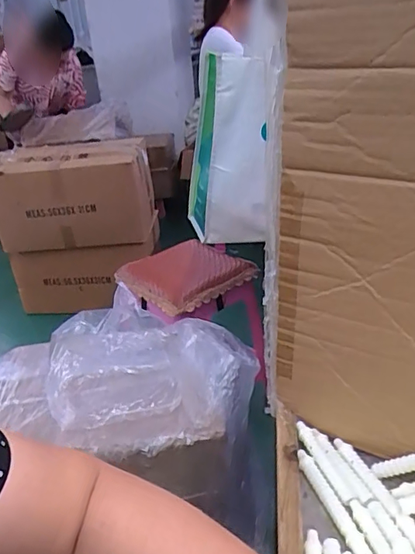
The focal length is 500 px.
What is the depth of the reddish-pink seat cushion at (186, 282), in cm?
135.1
